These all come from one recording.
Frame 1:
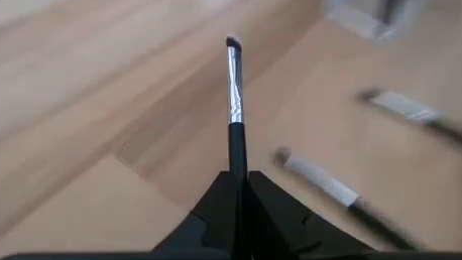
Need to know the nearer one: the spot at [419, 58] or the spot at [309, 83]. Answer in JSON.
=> {"result": "spot at [309, 83]"}
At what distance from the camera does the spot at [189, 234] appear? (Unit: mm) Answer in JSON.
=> {"result_mm": 65}
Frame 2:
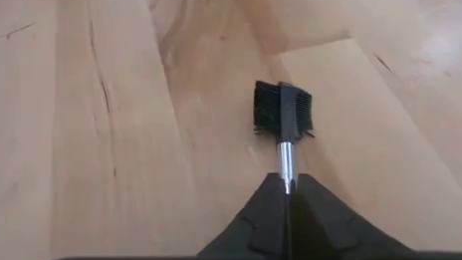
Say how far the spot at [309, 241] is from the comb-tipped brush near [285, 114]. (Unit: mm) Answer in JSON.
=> {"result_mm": 40}
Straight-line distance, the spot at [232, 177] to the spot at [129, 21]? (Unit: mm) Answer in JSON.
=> {"result_mm": 73}
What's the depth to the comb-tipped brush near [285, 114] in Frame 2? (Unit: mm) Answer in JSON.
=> {"result_mm": 101}
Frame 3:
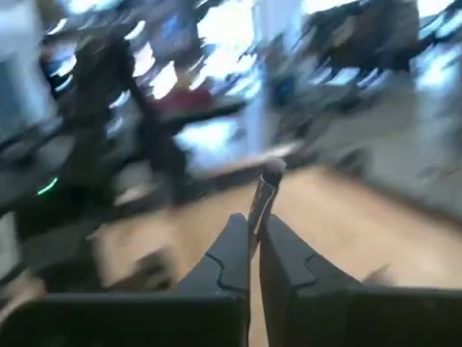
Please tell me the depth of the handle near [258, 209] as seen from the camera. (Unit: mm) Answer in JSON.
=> {"result_mm": 106}
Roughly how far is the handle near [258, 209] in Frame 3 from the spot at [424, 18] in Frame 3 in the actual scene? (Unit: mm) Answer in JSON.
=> {"result_mm": 4236}
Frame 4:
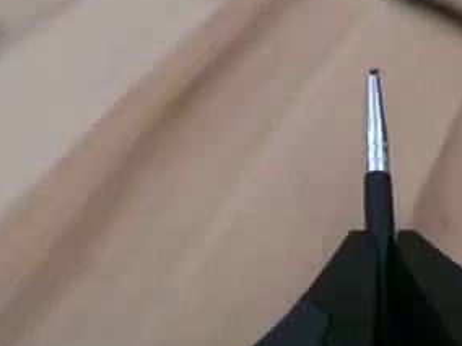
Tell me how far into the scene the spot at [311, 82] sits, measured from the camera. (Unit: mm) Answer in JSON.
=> {"result_mm": 178}
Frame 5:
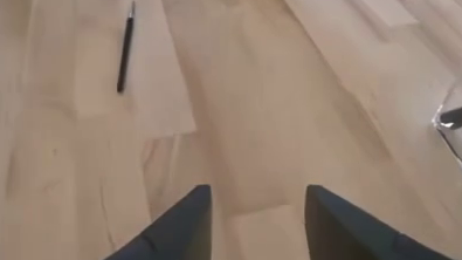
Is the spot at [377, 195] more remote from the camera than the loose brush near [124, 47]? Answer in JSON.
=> {"result": false}
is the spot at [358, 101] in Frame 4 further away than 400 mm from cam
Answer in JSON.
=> {"result": false}
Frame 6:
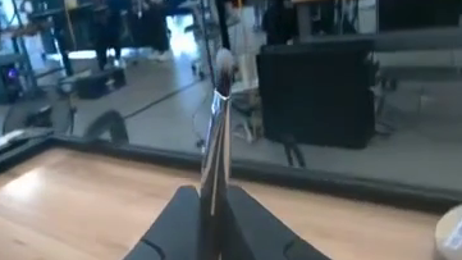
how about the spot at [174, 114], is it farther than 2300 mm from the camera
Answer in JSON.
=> {"result": true}
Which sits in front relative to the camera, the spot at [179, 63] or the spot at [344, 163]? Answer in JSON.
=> {"result": "spot at [344, 163]"}
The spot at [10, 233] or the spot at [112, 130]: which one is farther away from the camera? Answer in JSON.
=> {"result": "spot at [112, 130]"}
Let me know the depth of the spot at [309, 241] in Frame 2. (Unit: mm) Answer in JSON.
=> {"result_mm": 78}
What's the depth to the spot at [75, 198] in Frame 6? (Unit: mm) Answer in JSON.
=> {"result_mm": 495}
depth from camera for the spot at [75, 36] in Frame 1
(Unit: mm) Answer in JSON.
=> {"result_mm": 173}
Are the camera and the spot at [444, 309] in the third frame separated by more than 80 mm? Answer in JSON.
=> {"result": false}
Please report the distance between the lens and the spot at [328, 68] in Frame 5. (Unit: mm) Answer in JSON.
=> {"result_mm": 358}
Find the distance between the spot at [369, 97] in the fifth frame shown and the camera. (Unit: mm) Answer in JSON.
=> {"result_mm": 333}
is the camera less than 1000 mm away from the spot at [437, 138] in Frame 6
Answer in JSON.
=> {"result": false}
